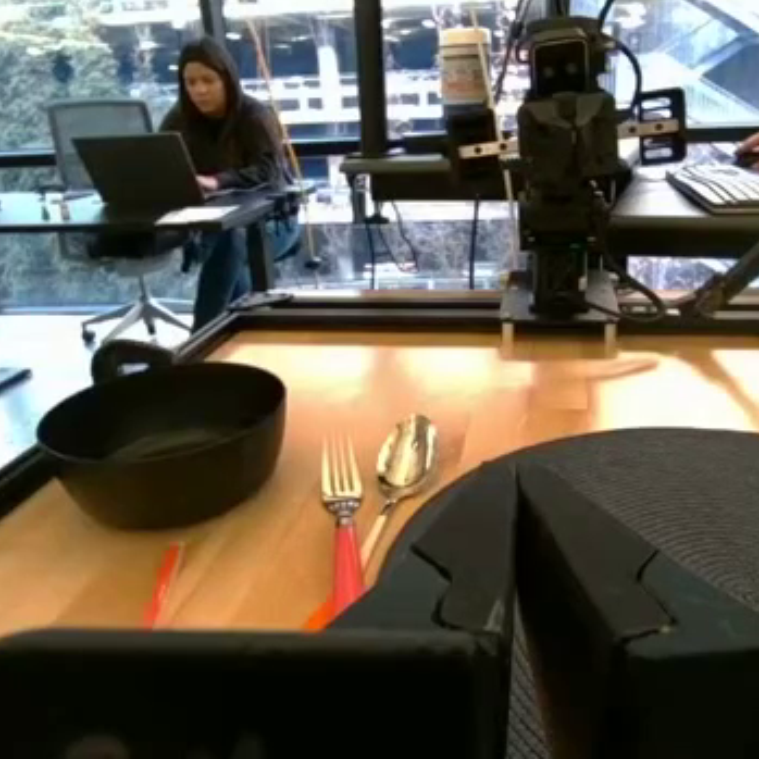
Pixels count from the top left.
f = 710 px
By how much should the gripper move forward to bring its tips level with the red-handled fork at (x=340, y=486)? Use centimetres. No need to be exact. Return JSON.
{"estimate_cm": 33}
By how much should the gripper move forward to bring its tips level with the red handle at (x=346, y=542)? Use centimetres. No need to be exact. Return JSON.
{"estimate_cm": 26}
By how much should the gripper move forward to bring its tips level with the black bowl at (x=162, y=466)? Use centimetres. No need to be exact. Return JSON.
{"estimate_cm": 28}
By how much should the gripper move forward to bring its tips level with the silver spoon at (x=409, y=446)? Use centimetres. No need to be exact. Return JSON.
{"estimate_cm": 36}
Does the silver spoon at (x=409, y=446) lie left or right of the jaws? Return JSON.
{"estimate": "left"}
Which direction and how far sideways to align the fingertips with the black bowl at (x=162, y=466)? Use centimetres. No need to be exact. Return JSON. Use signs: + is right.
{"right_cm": -17}
